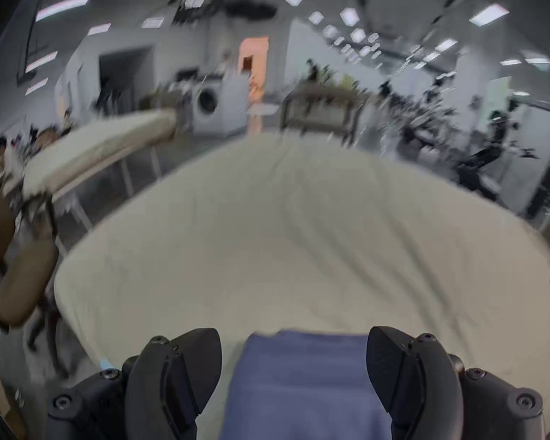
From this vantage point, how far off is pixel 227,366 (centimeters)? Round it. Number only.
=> 23
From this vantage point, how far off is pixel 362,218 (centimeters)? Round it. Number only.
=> 49
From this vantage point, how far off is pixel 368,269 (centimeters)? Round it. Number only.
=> 36
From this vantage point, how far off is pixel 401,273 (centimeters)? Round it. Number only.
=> 35
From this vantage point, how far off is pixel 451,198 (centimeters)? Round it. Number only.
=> 63
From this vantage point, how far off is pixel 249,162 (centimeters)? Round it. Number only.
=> 76
